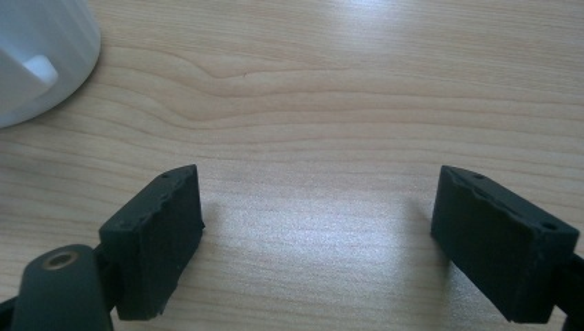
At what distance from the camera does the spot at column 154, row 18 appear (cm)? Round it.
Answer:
16 cm
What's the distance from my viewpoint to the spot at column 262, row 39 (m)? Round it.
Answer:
0.15 m
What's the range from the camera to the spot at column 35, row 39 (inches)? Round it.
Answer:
4 in
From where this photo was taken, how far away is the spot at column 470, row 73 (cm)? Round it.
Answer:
14 cm
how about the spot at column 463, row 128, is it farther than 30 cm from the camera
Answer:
nope
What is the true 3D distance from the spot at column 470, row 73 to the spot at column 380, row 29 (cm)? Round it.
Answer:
5 cm
